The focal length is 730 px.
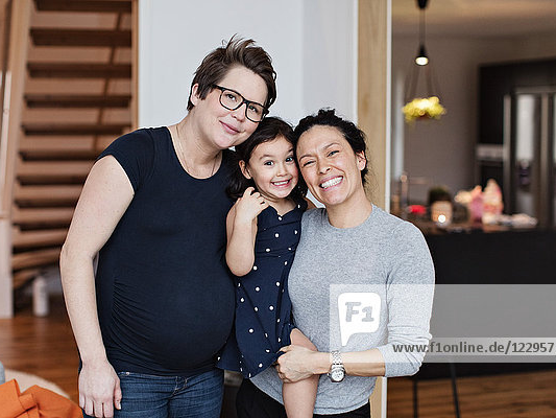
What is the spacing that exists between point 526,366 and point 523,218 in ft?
3.48

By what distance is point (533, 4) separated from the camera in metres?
6.70

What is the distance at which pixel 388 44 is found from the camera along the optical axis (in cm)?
277

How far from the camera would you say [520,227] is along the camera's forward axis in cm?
501

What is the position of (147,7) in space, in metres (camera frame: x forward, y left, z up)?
(2.93, 0.53, 0.81)

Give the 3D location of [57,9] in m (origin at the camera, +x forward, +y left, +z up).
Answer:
(5.42, 1.64, 1.48)

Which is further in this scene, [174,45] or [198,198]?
[174,45]

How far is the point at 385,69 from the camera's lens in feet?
9.07

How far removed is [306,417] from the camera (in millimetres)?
1877

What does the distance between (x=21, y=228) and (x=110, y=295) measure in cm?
545

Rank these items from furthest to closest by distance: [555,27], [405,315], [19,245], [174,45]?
[555,27]
[19,245]
[174,45]
[405,315]

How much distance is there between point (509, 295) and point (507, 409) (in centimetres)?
87

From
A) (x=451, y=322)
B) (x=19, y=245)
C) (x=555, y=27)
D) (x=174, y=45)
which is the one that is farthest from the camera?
(x=555, y=27)

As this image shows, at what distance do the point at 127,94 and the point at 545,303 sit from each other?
138 inches

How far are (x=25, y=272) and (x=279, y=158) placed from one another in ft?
18.5

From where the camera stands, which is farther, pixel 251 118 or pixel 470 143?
pixel 470 143

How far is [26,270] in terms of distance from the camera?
23.1ft

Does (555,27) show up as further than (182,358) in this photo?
Yes

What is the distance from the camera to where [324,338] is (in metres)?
1.89

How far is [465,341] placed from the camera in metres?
4.95

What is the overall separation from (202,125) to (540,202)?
21.8 ft

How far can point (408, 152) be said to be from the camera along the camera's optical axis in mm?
9177

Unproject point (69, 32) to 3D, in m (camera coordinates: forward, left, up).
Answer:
(5.60, 1.61, 1.35)
